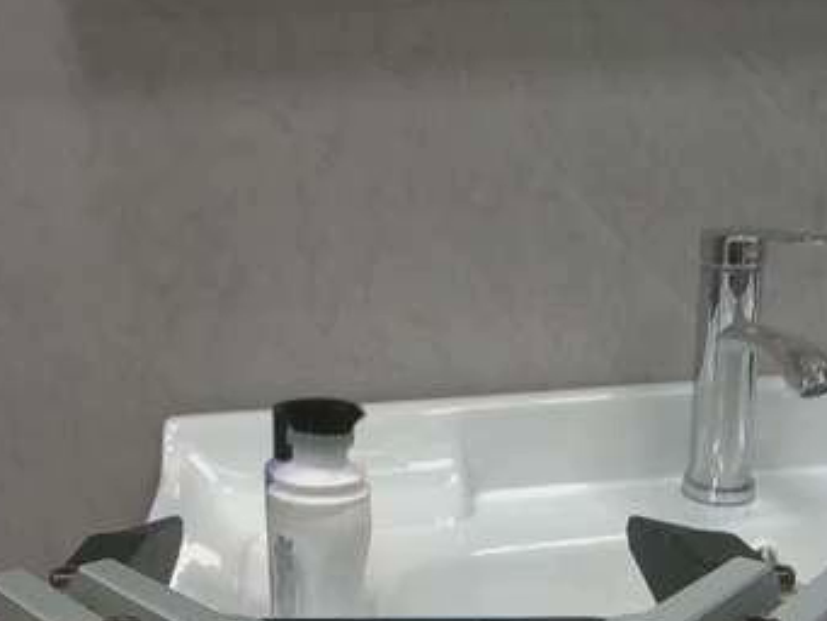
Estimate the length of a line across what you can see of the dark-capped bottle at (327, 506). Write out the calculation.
True size ~ 4.1 cm
Endpoints: (265, 506), (369, 506)
Apparent size = 369 - 265 = 104 px
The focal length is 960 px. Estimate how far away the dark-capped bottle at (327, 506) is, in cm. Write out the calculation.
Distance from the camera = focal length * true size / apparent size = 960 * 4.1 / 104 = 37.8 cm
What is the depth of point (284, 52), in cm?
69.7
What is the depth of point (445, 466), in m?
0.69
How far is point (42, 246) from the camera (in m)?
0.70
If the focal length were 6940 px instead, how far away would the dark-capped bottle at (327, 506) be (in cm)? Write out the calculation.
Distance from the camera = focal length * true size / apparent size = 6940 * 4.1 / 104 = 273.6 cm
